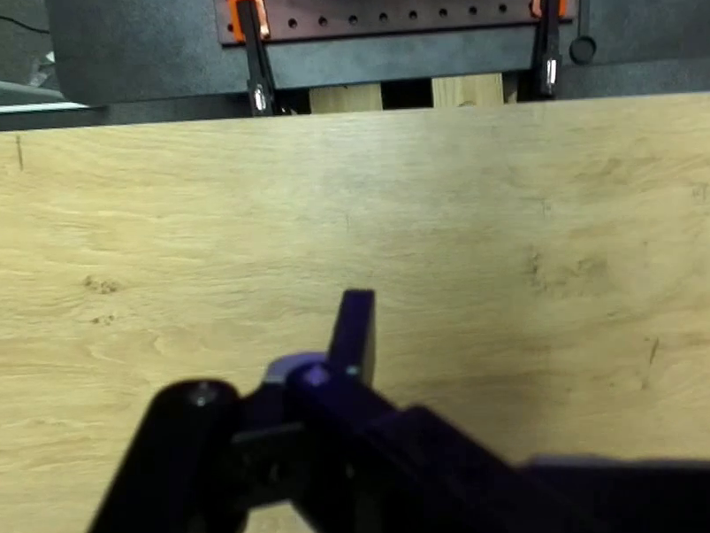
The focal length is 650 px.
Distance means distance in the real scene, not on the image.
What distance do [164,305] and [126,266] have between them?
4.0 cm

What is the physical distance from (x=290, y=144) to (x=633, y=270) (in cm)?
28.4

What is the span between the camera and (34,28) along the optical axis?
1.375m

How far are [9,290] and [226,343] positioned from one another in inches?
6.51

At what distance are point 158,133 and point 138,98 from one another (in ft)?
0.369

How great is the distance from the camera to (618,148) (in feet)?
1.588

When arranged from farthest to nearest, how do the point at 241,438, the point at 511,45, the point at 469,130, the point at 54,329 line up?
the point at 511,45 → the point at 54,329 → the point at 469,130 → the point at 241,438

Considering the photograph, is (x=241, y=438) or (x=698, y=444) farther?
(x=698, y=444)

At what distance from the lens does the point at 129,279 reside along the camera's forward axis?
0.505 m

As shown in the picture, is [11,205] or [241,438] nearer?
[241,438]

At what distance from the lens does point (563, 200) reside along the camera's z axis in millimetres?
490

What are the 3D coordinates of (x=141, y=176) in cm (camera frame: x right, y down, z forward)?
(-15.6, -6.6, 49.3)

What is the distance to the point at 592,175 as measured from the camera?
0.487 m

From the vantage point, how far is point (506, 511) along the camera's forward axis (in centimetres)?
7.7

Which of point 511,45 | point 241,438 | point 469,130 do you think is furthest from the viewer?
point 511,45

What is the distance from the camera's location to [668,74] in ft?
2.039

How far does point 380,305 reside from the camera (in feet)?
1.654

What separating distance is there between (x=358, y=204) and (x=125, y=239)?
17.5 centimetres

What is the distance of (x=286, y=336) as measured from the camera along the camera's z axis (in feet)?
1.670

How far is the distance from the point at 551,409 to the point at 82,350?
14.53 inches

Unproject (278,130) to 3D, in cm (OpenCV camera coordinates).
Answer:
(-5.6, -10.1, 48.6)

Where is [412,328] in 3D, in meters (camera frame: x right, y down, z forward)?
(0.045, 0.048, 0.507)

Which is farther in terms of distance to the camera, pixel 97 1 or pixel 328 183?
pixel 97 1
